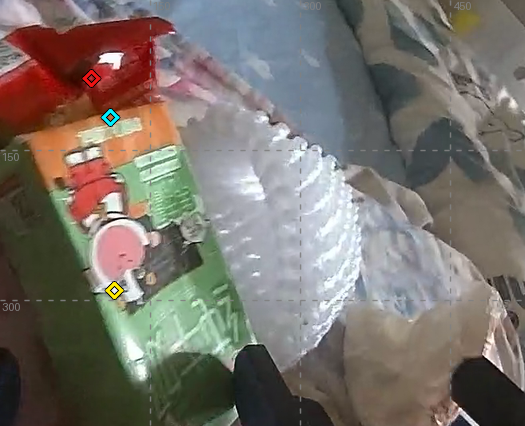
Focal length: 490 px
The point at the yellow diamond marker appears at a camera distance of 0.098 m.
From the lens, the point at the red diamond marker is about 0.127 m away.
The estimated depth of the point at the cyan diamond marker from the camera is 0.108 m.
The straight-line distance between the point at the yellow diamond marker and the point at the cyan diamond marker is 0.040 m.
